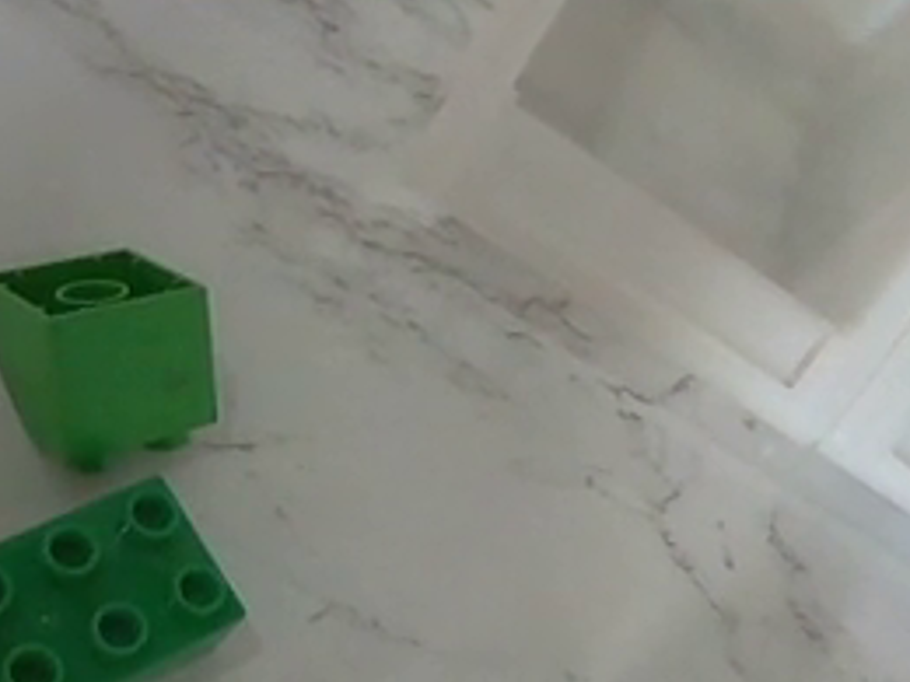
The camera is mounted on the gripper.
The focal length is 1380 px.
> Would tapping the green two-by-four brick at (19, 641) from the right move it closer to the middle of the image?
no
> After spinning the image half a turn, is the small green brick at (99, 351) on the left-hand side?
no
